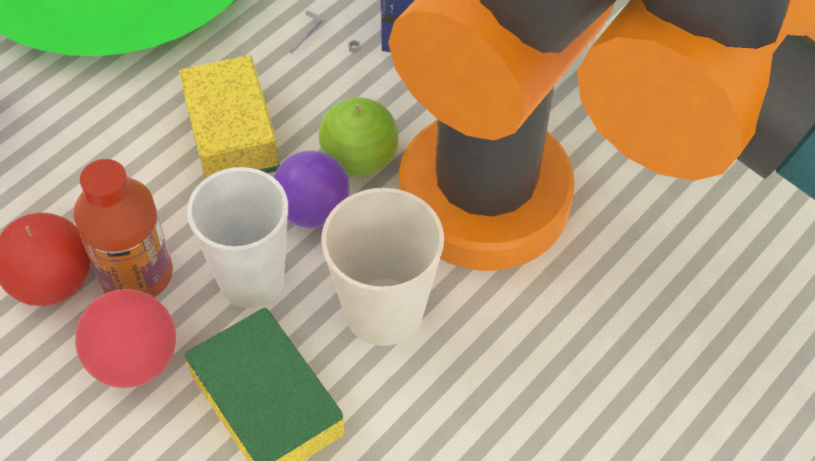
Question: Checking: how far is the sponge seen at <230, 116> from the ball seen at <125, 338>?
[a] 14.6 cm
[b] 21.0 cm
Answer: b

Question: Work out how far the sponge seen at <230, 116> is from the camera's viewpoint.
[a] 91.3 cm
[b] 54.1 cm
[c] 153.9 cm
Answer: a

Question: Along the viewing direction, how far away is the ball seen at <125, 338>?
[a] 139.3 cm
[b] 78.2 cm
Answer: b

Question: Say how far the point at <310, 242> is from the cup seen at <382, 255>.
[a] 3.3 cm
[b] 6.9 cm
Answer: b

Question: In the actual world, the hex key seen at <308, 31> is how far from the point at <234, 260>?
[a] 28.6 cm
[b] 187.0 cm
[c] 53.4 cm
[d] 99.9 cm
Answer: a

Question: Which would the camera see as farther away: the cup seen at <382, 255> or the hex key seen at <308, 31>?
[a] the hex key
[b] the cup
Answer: a

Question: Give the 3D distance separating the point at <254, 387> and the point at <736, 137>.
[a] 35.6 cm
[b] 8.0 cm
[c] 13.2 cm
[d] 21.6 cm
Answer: a

